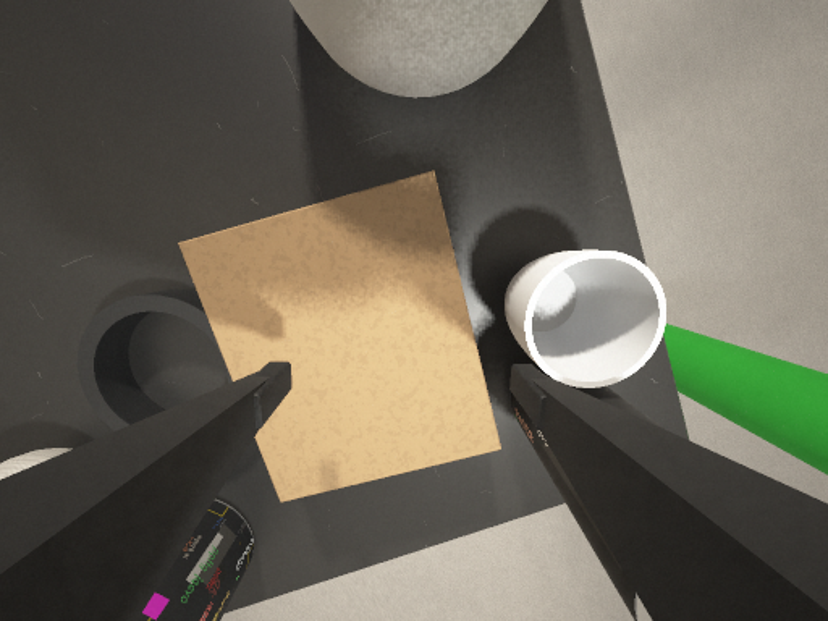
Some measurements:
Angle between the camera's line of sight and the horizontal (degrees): 79
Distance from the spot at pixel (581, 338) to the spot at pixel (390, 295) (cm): 11.1
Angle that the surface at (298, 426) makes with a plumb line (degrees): 90
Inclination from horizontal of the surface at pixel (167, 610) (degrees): 90
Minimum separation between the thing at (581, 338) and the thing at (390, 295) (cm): 2.0
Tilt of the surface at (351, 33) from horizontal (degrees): 87
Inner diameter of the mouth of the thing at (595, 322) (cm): 5.5
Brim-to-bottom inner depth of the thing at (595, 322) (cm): 5.9
